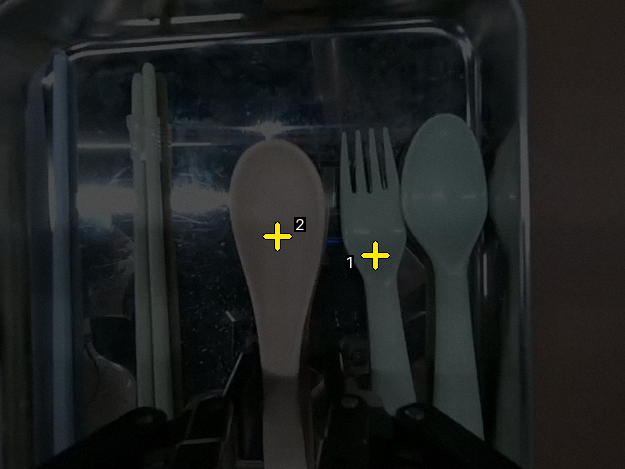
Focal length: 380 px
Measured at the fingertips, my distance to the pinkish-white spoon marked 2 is 6cm.
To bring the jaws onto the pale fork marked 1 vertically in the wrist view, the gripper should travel 5cm up.
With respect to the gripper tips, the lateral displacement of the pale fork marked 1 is 3cm to the right.
